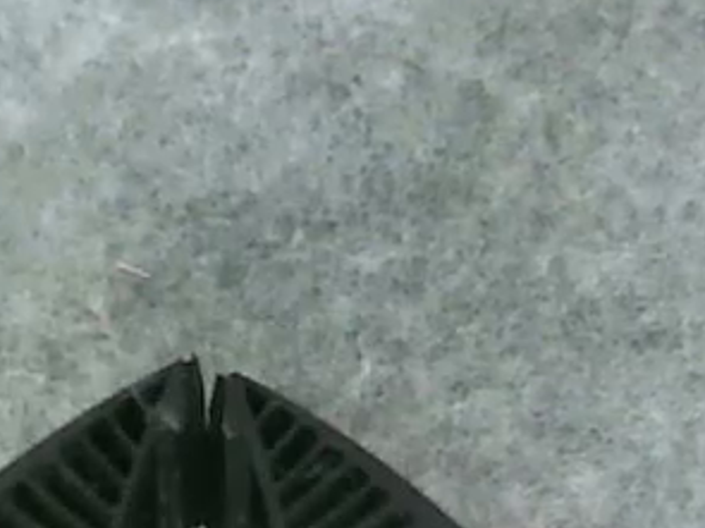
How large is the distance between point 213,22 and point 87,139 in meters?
0.021

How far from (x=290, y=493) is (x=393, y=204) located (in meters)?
0.044

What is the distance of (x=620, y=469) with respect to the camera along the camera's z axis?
0.152 metres

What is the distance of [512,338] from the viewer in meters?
0.146

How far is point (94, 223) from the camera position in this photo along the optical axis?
0.131m

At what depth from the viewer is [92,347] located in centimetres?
13.2

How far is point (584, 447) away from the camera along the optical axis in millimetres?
150

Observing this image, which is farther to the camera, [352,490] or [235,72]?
[235,72]

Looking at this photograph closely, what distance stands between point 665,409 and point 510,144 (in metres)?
0.042

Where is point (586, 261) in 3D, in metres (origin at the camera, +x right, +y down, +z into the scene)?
(0.031, 0.000, 0.147)

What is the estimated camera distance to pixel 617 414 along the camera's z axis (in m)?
0.151

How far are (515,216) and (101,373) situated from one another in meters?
0.057

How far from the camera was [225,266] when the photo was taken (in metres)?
0.135

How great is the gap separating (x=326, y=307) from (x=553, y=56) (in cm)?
4.4

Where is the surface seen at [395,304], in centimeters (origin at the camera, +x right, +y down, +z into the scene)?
(0.5, 0.5, 14.1)

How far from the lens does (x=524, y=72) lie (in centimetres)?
14.2

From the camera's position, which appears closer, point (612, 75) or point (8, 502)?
point (8, 502)

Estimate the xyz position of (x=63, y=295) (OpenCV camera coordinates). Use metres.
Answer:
(-0.035, 0.004, 0.131)

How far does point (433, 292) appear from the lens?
142 mm

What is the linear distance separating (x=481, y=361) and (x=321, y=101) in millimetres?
40
